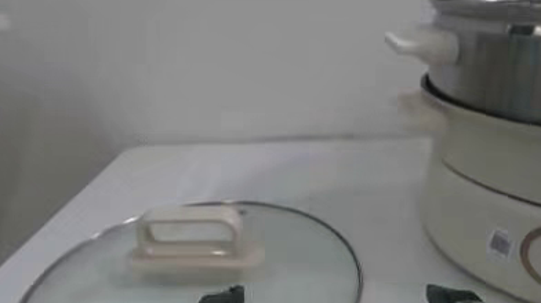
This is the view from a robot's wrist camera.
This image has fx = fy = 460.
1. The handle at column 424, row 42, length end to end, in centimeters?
approx. 5.3 centimeters
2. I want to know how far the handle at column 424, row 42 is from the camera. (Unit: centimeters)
approx. 34.2 centimeters
